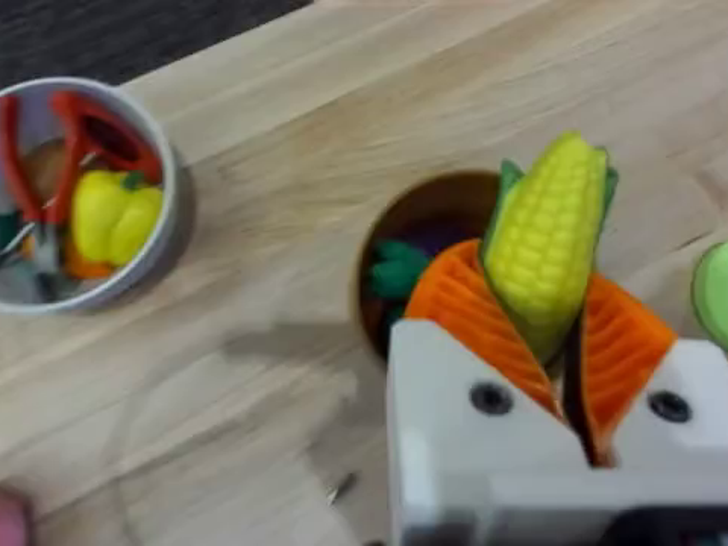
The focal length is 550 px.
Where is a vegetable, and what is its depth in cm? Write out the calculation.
Location: (116, 205)
Edges: (113, 264), (119, 173)
Apparent size = sqrt((119 - 113)^2 + (264 - 173)^2) = 91 px
Physical size: about 6.6 cm
Distance from the camera = focal length * physical size / apparent size = 550 * 6.6 / 91 = 39.9 cm
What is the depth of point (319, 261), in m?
0.431
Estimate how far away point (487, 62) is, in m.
0.498
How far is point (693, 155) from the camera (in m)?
0.474
